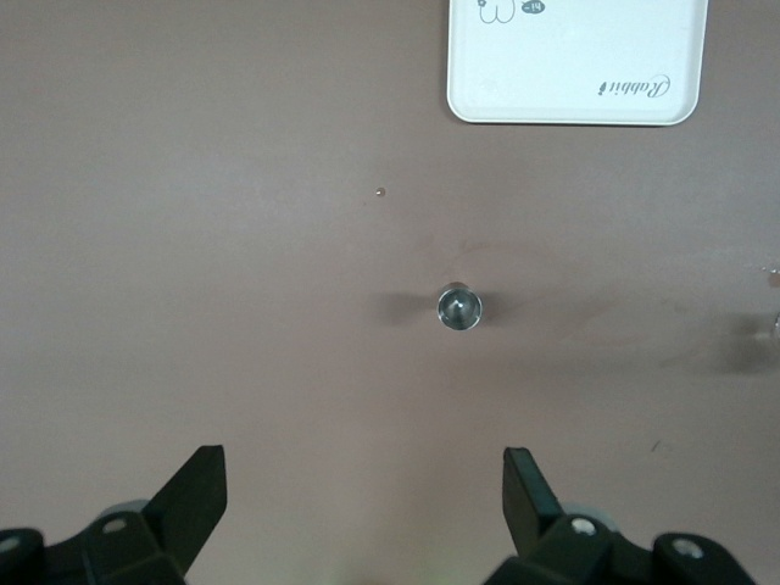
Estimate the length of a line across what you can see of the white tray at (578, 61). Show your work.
Real span ≈ 31.1 cm
Edges: (449, 62), (701, 62)
Span in pixels = 701 - 449 = 252 px
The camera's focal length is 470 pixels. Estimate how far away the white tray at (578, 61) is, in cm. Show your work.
Depth = focal length · real span / span in pixels = 470 · 31.1 / 252 = 58.0 cm
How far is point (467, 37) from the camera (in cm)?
58.5
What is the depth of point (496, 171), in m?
0.607
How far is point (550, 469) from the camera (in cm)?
65.6
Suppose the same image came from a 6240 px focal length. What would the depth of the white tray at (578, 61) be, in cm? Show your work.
Depth = focal length · real span / span in pixels = 6240 · 31.1 / 252 = 770.1 cm
